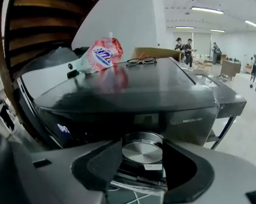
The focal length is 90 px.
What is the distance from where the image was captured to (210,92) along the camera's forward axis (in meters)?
0.091

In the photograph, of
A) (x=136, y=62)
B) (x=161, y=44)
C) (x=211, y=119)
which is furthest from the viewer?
(x=161, y=44)

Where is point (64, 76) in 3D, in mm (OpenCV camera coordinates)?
(-482, -188, 583)

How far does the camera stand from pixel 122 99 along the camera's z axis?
0.125 m

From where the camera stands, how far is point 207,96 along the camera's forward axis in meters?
0.088

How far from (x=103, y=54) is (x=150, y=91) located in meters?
0.434

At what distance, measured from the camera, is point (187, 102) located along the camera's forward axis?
0.093m

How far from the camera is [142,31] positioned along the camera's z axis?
3.847 ft

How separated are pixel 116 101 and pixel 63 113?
10.0cm

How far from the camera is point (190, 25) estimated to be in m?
3.190

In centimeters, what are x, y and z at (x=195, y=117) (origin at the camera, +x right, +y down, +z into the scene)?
(8.5, 2.2, 9.0)

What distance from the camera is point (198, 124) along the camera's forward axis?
0.092 metres

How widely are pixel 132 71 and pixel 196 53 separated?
255.03 inches

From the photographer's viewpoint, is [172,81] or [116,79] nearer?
[172,81]

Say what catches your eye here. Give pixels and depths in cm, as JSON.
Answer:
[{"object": "round metal dial", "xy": [142, 153], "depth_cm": 10.7}]

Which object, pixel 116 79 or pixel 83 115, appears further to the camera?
pixel 116 79

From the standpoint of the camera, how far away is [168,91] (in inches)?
4.47

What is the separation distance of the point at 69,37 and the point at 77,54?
0.978 meters
